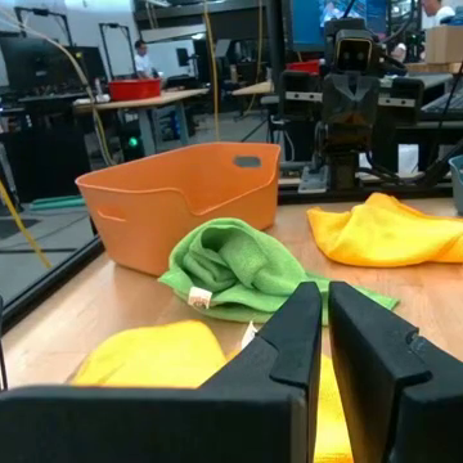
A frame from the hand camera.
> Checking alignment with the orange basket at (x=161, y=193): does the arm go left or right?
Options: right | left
left
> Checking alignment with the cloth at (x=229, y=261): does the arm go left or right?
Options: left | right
left
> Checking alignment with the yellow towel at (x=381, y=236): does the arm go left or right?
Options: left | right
right
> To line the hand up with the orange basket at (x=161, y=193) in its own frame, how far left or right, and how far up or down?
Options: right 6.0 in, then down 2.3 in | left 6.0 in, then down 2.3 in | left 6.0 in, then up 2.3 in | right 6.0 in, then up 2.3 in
left 6.0 in, then down 2.3 in
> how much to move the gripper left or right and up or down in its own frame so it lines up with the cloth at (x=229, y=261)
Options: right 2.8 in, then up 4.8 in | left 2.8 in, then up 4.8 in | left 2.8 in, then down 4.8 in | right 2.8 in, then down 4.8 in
left 2.8 in, then down 4.8 in
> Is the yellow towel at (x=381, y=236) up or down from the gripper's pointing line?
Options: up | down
down
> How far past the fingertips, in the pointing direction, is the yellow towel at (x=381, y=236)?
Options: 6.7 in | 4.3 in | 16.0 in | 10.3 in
16.0 in
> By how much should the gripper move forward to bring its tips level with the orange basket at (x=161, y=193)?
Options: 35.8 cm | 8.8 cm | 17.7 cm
35.8 cm
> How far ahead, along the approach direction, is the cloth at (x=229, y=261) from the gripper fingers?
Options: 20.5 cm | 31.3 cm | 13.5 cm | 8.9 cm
31.3 cm
